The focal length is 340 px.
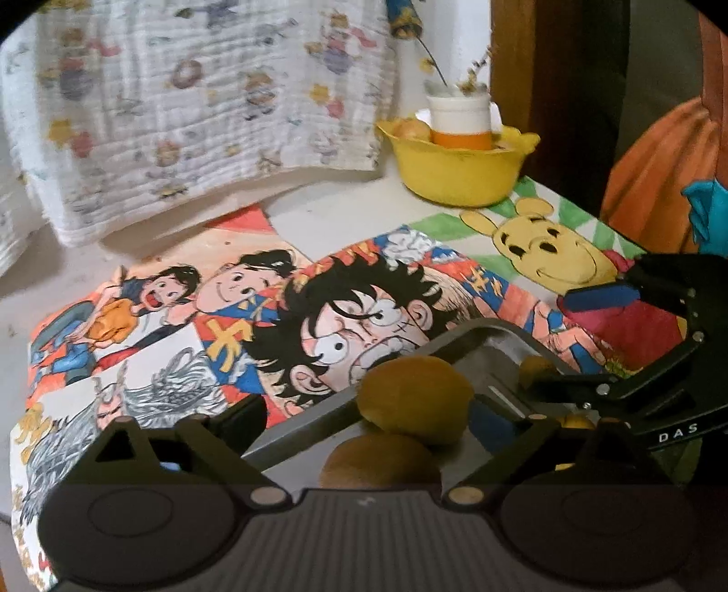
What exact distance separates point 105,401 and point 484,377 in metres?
0.325

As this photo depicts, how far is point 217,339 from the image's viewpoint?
27.7cm

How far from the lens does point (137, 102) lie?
231 millimetres

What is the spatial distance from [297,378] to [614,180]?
68.6 centimetres

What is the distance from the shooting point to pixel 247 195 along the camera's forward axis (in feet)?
1.283

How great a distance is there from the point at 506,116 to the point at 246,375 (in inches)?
20.50

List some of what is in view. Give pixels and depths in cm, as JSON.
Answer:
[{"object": "brown fruit", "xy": [381, 460], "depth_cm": 15.7}, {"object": "printed quilt", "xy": [204, 114], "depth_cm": 28.9}, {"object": "large yellow-brown fruit", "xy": [413, 399], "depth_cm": 18.3}]

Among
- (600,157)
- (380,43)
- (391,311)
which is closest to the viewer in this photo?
(391,311)

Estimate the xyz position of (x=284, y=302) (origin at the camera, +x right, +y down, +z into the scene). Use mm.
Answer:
(-78, -12, 313)

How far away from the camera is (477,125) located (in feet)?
1.161

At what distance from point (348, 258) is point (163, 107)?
268 millimetres

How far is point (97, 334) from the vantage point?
0.939 ft

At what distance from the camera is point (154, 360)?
0.866 ft

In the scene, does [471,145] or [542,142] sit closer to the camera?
[471,145]

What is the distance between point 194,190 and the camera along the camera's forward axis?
1.083 ft

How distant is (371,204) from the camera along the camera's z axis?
44.6 centimetres

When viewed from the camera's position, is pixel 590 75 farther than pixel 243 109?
Yes

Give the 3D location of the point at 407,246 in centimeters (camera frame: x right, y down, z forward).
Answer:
(4.5, -7.7, 37.0)
